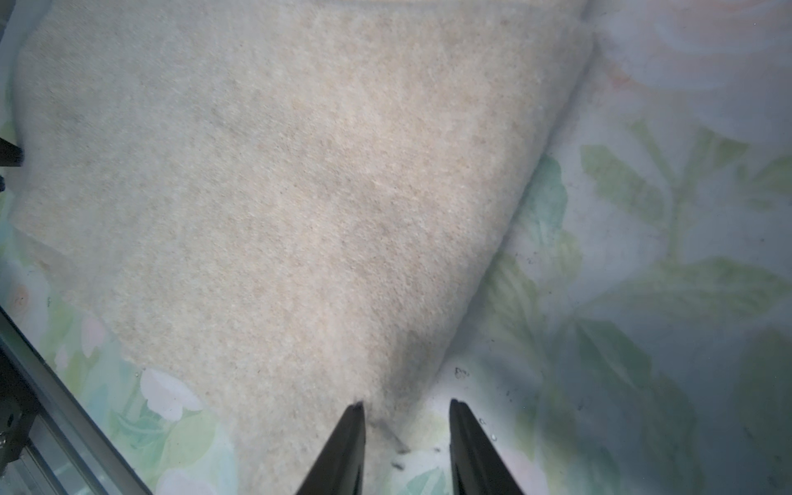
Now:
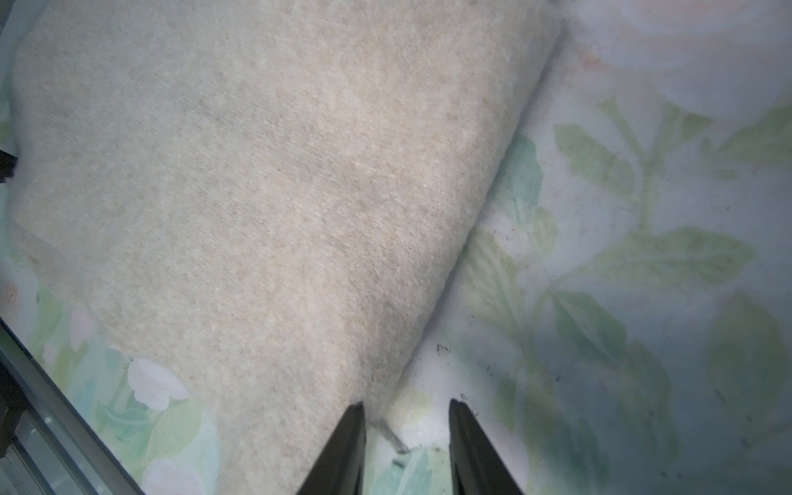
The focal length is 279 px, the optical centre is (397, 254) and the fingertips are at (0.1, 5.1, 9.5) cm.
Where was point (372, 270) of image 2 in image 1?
[395, 299]
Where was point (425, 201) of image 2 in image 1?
[450, 228]
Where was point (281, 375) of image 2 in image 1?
[300, 398]
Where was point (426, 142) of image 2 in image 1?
[451, 165]
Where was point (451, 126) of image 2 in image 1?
[478, 151]
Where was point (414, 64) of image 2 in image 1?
[439, 84]
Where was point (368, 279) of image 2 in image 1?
[391, 308]
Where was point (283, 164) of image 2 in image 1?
[300, 179]
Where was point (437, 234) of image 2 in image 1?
[462, 262]
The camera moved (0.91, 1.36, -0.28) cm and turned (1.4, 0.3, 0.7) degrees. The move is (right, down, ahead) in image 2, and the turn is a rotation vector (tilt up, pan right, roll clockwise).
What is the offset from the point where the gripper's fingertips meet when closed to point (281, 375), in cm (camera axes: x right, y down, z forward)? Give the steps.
Same point in image 1: (300, 398)
Lens distortion: small
With the camera's turn undone = (300, 398) rotated by (-1.4, -0.3, -0.7) degrees = (299, 408)
Disparity in y = 408 - 375 = 33 px
Pixels from centre = 408 - 254 = 154 px
Depth = (focal length * move down - pixels from centre * move ahead) / disparity = (279 * 1.36 - 154 * (-0.28)) / 33 = (379.44 - (-43.12)) / 33 = 422.56 / 33 = 12.8 cm
Right of the camera ≈ -5.4 cm
Down from the camera ≈ 5.2 cm
From the fingertips = (right, down, depth) - fingertips = (-5.4, 5.2, 12.8) - (0.1, 5.1, 9.5) = (-5.5, 0.1, 3.3) cm
If I closed now, would that point be between the fingertips? no
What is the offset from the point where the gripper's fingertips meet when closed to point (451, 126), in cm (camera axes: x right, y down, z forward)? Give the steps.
Same point in image 1: (478, 151)
Lens distortion: small, but non-square pixels can throw off triangulation
Depth ≈ 12.9 cm
Right of the camera ≈ 2.5 cm
Down from the camera ≈ -5.5 cm
From the fingertips = (right, down, depth) - fingertips = (2.5, -5.5, 12.9) - (0.1, 5.1, 9.5) = (2.4, -10.6, 3.4) cm
If I closed now, would that point be between the fingertips? no
